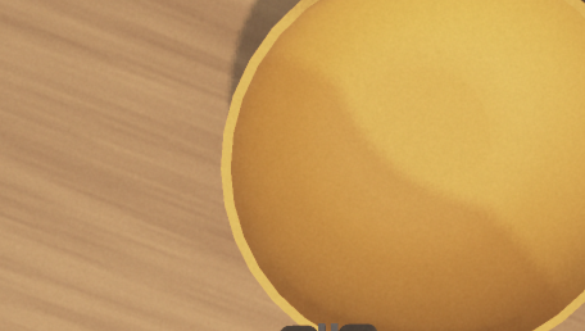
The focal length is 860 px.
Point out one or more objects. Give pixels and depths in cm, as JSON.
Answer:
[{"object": "bowl", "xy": [435, 152], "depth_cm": 30.8}]

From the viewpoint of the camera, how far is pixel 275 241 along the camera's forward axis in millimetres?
292

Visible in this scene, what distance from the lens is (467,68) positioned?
0.986 feet

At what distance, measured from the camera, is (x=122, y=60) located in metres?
0.303

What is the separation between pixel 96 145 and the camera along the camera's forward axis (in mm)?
311

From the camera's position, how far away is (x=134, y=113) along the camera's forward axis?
1.011 feet

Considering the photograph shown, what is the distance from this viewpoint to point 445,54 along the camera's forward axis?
0.982 ft

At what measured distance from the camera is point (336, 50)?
293mm

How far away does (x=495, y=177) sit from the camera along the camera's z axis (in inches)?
12.23

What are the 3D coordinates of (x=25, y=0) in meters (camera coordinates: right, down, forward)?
(-0.092, -0.057, 0.298)

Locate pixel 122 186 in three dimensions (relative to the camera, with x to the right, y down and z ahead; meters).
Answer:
(-0.061, 0.008, 0.315)
